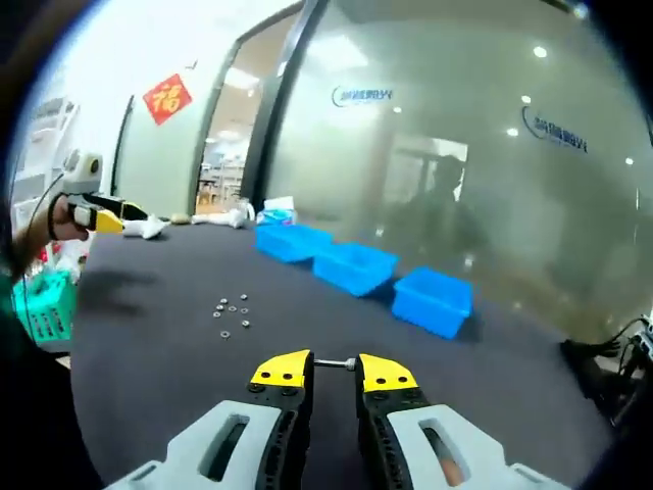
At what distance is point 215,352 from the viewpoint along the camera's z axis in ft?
0.554

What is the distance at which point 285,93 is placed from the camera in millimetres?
781

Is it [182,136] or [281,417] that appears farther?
[182,136]

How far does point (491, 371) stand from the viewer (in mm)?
199

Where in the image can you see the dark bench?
(153, 337)

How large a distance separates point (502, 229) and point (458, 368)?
1.345 ft

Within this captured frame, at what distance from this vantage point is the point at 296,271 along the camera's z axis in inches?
16.40

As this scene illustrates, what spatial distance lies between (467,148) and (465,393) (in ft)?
1.842

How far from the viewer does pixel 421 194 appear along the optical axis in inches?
21.74

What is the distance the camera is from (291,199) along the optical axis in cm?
74.3

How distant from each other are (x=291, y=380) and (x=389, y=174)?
61.9 centimetres

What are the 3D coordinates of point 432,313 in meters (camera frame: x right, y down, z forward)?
(0.138, 0.089, 0.283)

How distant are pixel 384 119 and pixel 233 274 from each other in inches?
23.85

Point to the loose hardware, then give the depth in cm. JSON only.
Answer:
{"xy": [233, 308], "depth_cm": 24.6}

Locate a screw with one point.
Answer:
(335,362)

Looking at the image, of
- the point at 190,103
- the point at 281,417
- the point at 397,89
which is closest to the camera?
the point at 281,417

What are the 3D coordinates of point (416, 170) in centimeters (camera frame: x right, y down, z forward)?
(22.6, -22.9, 55.0)

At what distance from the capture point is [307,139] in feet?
2.466

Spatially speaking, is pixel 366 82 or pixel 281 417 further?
pixel 366 82

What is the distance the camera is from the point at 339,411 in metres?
0.141
